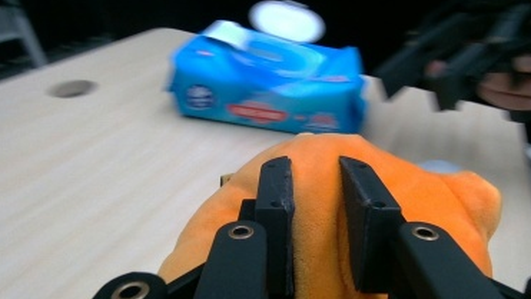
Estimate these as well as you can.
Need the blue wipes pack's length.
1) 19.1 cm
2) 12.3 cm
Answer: 1
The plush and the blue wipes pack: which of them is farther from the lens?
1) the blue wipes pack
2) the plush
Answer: 1
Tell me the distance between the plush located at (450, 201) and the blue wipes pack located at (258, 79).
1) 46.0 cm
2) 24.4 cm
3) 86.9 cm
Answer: 2
